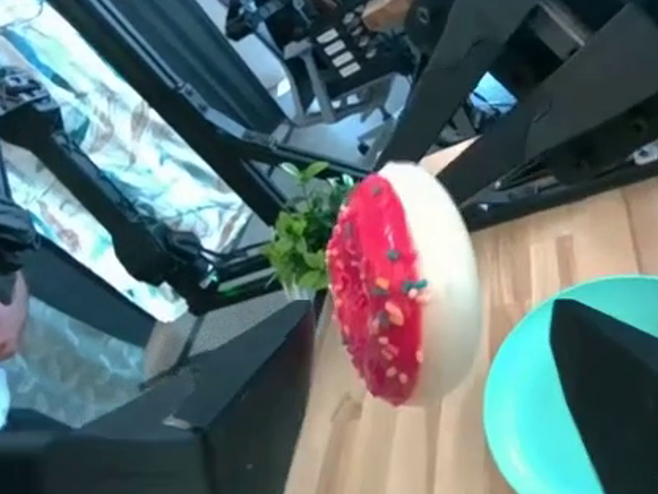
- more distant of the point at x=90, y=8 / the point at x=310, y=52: The point at x=310, y=52
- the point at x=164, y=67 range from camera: 53.4 cm
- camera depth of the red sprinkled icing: 9.3 cm
